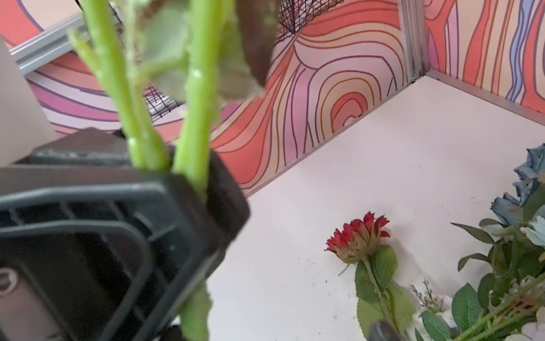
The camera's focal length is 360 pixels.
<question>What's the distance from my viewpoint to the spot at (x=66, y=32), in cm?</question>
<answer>About 47.8 cm.</answer>
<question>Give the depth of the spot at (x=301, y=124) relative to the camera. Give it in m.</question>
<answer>About 0.745 m.</answer>
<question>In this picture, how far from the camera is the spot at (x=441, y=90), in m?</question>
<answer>About 0.699 m.</answer>
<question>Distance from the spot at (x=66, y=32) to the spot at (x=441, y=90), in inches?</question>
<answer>About 26.0 in.</answer>
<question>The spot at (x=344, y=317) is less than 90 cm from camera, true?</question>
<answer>Yes.</answer>
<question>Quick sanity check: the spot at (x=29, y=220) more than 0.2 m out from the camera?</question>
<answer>No.</answer>
